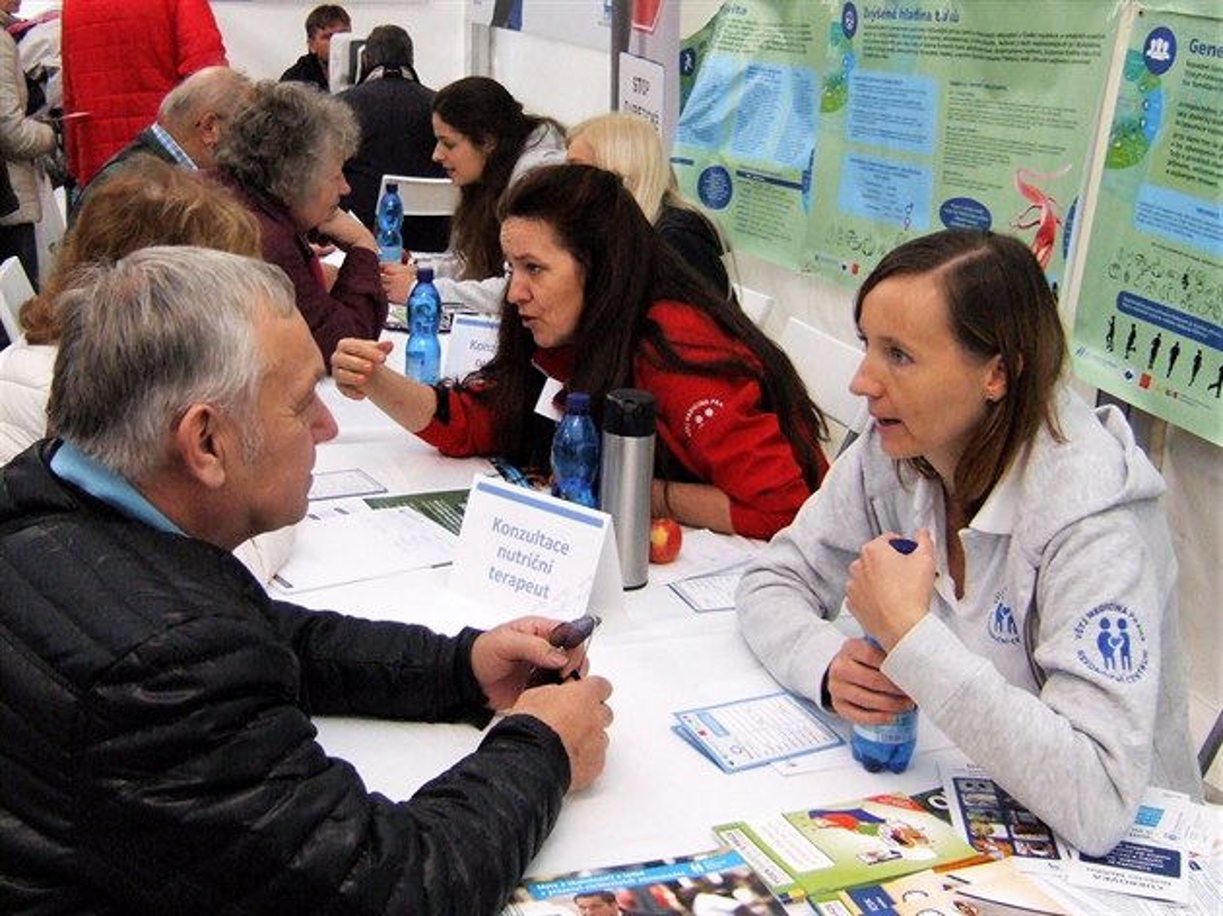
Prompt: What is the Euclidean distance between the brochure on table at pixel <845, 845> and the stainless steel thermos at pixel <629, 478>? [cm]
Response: Roughly 61.5 cm in a straight line.

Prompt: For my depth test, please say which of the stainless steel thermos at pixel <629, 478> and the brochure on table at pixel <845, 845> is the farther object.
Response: The stainless steel thermos sits farther back.

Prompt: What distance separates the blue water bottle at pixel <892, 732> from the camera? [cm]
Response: The blue water bottle at pixel <892, 732> sits about 173.3 cm away.

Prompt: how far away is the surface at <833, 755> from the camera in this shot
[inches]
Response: About 69.9 in.

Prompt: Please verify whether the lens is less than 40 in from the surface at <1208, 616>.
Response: Nope.

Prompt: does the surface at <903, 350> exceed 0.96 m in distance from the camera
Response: Yep.

